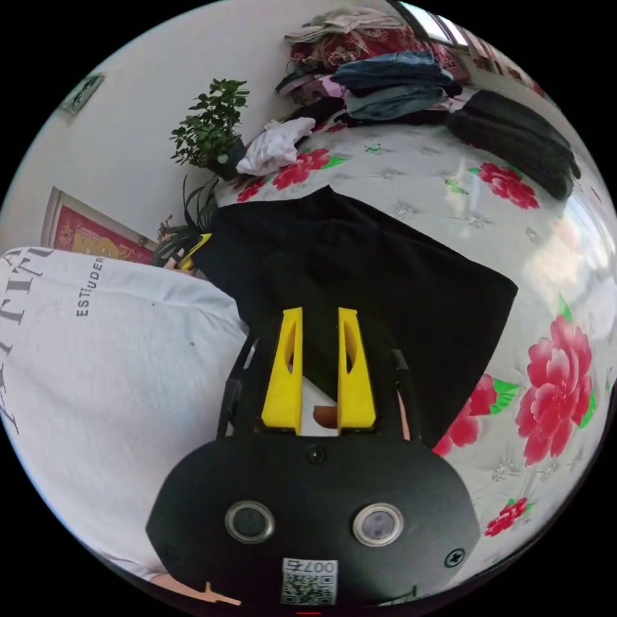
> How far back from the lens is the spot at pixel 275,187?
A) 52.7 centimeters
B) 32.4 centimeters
A)
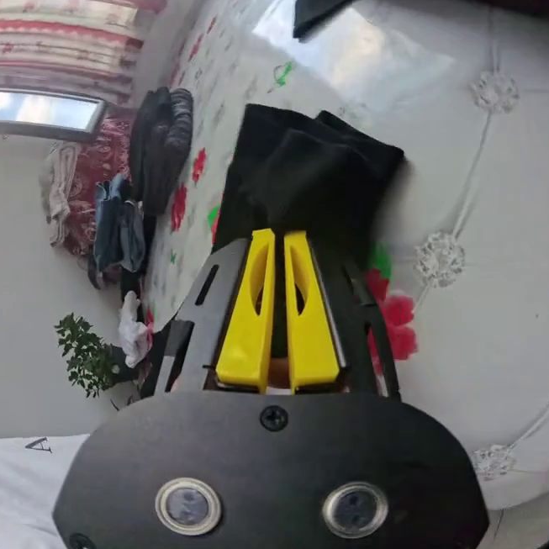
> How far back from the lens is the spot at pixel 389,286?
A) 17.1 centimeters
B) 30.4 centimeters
A)
